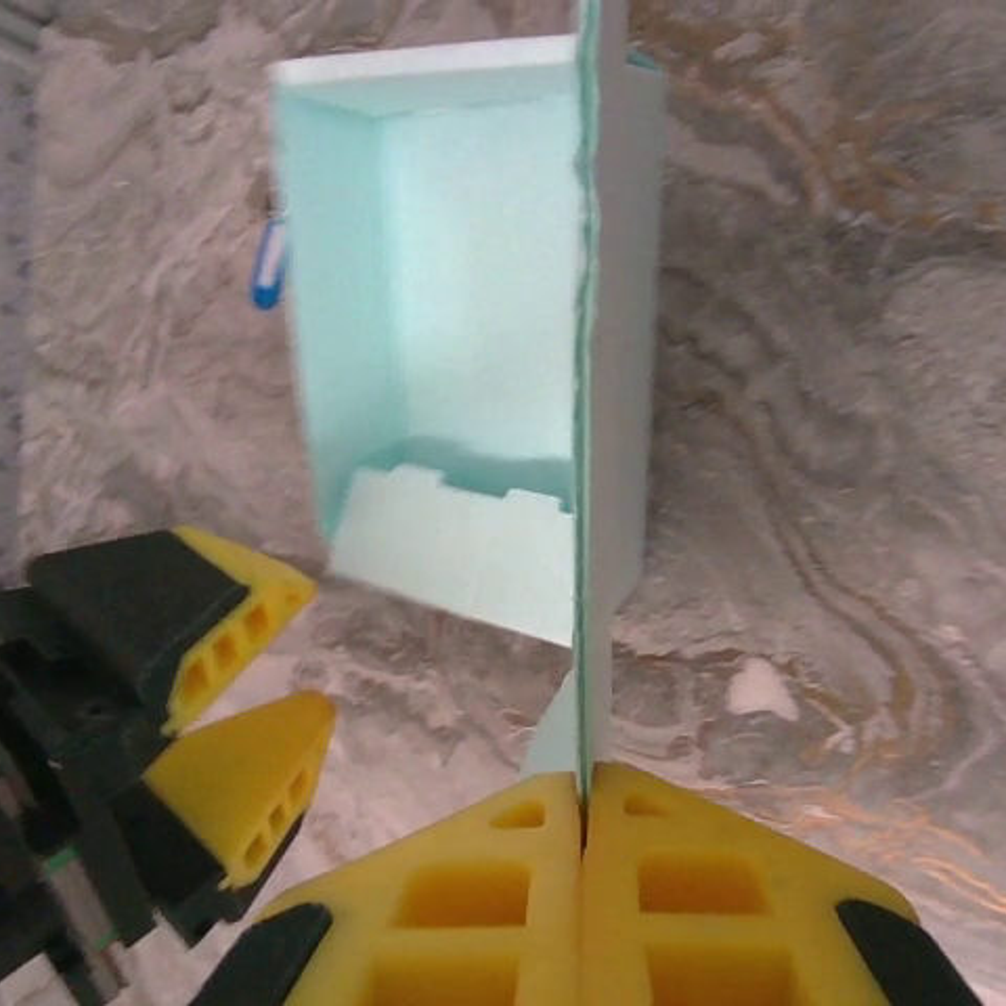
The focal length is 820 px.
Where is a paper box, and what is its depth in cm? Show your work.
Position in the image: (436, 198)
Edge pixels: (469, 45), (469, 617)
Span in the image = 617 - 45 = 572 px
Actual span ≈ 15.9 cm
Distance = focal length × actual span / span in the image = 820 × 15.9 / 572 = 22.8 cm
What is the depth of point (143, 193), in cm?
47.6
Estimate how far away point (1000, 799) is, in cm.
20.8
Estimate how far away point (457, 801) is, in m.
0.313
